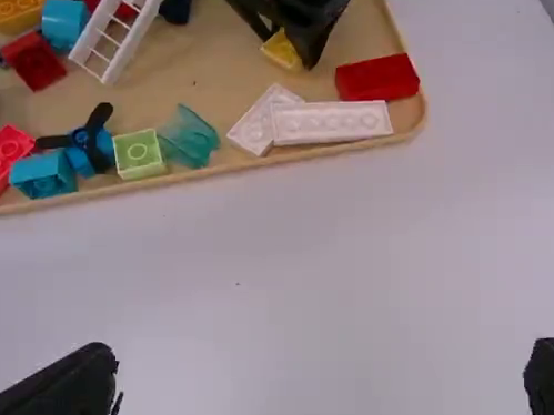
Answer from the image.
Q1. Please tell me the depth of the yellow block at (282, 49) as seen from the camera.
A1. Seen from the camera, the yellow block at (282, 49) lies at a depth of 370 millimeters.

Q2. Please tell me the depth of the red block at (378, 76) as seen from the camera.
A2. Seen from the camera, the red block at (378, 76) lies at a depth of 362 millimeters.

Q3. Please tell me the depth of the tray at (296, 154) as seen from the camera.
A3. Seen from the camera, the tray at (296, 154) lies at a depth of 343 millimeters.

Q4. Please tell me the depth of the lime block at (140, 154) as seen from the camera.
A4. Seen from the camera, the lime block at (140, 154) lies at a depth of 320 millimeters.

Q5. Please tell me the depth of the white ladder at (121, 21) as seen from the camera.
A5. Seen from the camera, the white ladder at (121, 21) lies at a depth of 367 millimeters.

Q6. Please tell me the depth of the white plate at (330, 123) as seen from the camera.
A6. Seen from the camera, the white plate at (330, 123) lies at a depth of 345 millimeters.

